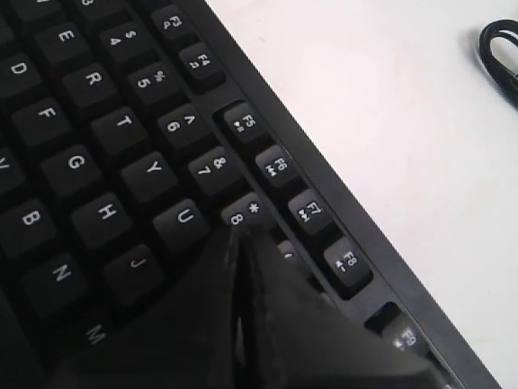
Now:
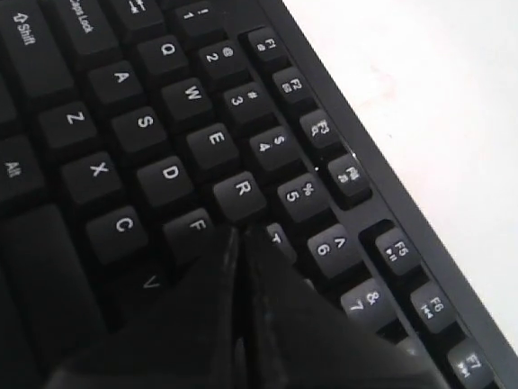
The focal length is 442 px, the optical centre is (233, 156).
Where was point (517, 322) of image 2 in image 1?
[384, 190]
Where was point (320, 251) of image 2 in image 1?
[170, 127]
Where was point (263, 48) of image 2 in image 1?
out of view
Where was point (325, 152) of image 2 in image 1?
[177, 44]
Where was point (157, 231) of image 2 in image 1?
[7, 120]
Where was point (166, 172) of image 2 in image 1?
[15, 68]
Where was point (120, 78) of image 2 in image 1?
out of view
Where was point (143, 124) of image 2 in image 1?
out of view
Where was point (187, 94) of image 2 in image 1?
out of view
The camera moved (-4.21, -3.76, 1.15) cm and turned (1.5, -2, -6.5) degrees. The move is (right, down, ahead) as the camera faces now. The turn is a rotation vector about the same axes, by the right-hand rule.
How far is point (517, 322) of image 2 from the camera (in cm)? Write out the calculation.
Match in image 1: (384, 190)
Lens distortion: small
With the camera's turn undone = (384, 190) rotated by (-1.5, 2, 6.5) degrees = (396, 220)
Parallax in x = 396 - 517 = -121 px
Pixels from centre = 396 - 233 = 163 px
Depth = (focal length × move right - pixels from centre × move ahead) / parallax = (442 × (-4.21) - 163 × 1.15) / (-121) = (-1860.82 - 187.45) / (-121) = -2048.27 / (-121) = 16.9 cm
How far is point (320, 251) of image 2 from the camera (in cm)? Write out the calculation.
Match in image 1: (170, 127)
Lens distortion: small
With the camera's turn undone = (170, 127) rotated by (-1.5, 2, 6.5) degrees = (189, 133)
Parallax in x = 189 - 320 = -131 px
Pixels from centre = 189 - 233 = -44 px
Depth = (focal length × move right - pixels from centre × move ahead) / parallax = (442 × (-4.21) - (-44) × 1.15) / (-131) = (-1860.82 - (-50.6)) / (-131) = -1810.22 / (-131) = 13.8 cm
